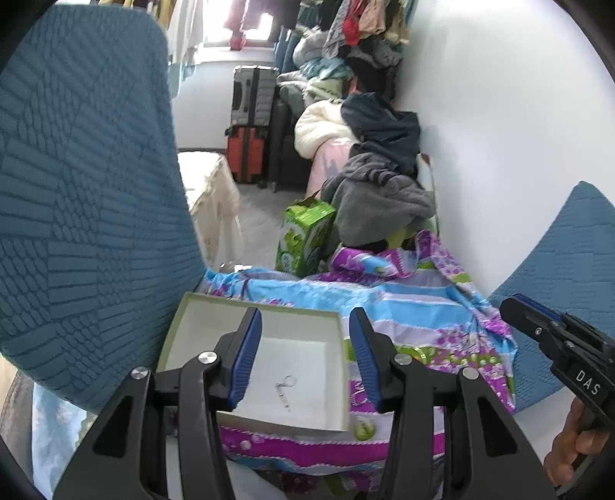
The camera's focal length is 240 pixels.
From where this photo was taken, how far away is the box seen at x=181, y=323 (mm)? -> about 307 mm
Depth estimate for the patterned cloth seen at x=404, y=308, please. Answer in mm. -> about 501 mm
